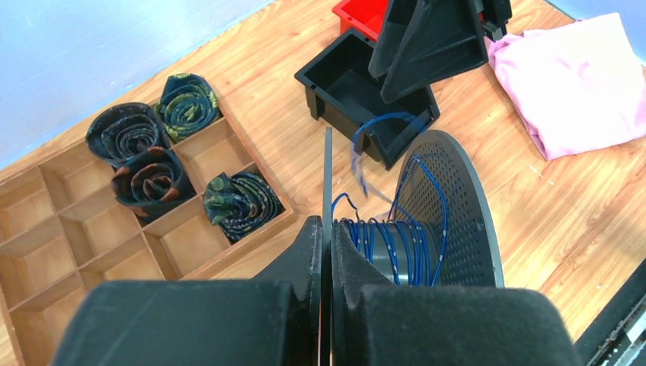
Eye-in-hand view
[request] So how far away from us is the spot at (542, 26) in this picture in inches? Round it. Leave out the unit.
[reply] 23
[request] What is the direct line distance between the spot at (353, 53) and the spot at (27, 248) in inches? Round it. Leave out the unit.
[reply] 21
[request] In terms of distance to the camera, which is greater: the spot at (353, 53) or the spot at (470, 64)?
[reply] spot at (353, 53)
[request] Next, the distance between the spot at (470, 64) and the spot at (615, 56). [inches] Round it. Leave out the unit.
[reply] 18
[request] please estimate depth for the spot at (494, 197)
[inches] Round it. Leave out the unit.
[reply] 19
[request] Camera-to-spot at (615, 56) range in inches? Round it. Leave out the unit.
[reply] 21
